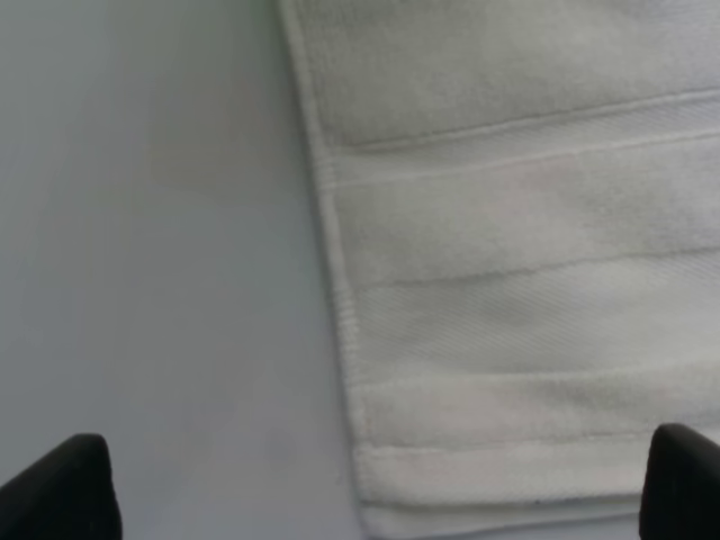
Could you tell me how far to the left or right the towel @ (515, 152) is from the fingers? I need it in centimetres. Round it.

right by 4 cm

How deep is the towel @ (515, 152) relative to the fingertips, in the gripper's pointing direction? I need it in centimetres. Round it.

8 cm

